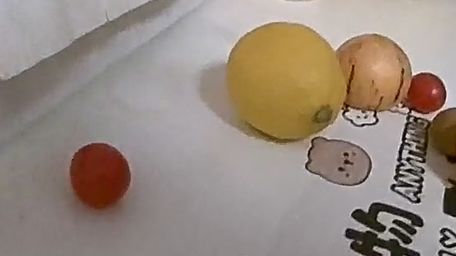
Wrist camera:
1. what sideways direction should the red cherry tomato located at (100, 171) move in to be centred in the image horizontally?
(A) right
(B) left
A
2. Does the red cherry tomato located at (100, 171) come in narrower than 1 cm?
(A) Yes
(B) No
B
